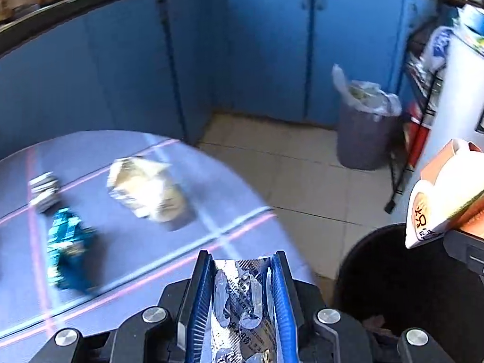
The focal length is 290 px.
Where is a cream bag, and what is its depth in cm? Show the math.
Location: (148, 192)
Edge pixels: (139, 217), (155, 161)
Span in the image = √((155 − 139)² + (217 − 161)²) = 58 px
True span ≈ 5.6 cm
Depth = focal length × true span / span in the image = 290 × 5.6 / 58 = 28.0 cm
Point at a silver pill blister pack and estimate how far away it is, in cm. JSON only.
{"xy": [243, 341], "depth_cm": 9.8}
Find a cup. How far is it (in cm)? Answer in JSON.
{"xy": [457, 197], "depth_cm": 11.3}
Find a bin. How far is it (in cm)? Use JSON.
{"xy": [398, 281], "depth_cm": 38.9}
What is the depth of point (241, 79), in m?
1.31
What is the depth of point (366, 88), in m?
1.07
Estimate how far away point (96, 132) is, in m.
0.37
